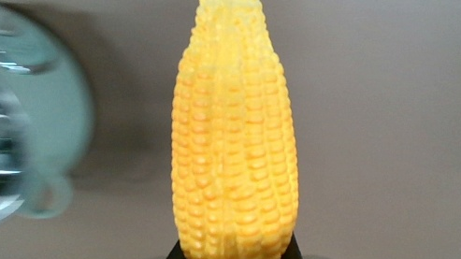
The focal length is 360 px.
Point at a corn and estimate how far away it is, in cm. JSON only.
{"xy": [234, 136], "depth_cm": 11.4}
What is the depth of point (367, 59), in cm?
43.5
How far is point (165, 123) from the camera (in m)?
0.48
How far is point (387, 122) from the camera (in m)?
0.46
